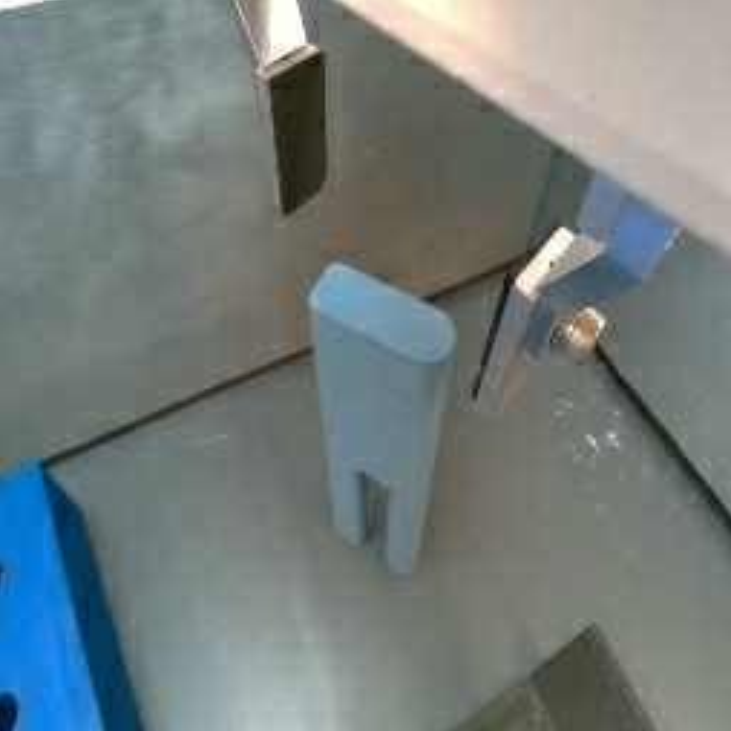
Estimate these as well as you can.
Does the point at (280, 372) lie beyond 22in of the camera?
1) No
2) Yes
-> 1)
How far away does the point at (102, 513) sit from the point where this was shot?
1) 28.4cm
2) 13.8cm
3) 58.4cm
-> 1)
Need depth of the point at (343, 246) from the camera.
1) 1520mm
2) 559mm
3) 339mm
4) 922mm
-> 3)
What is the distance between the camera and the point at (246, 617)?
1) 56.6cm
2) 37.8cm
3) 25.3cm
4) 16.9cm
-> 3)
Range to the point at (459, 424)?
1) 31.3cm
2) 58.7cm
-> 1)
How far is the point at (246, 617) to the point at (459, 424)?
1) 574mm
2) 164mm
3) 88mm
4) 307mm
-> 2)
